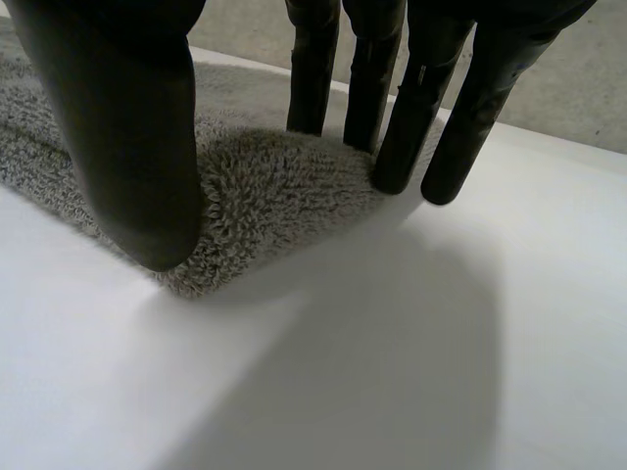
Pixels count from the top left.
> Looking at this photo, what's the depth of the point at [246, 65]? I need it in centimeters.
66.6 cm
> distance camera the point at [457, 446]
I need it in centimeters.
9.4 cm
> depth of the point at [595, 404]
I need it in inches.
4.4 in
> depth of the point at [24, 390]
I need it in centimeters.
9.1 cm
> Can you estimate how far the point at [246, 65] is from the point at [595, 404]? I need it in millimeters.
678 mm
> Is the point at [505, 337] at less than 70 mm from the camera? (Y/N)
N
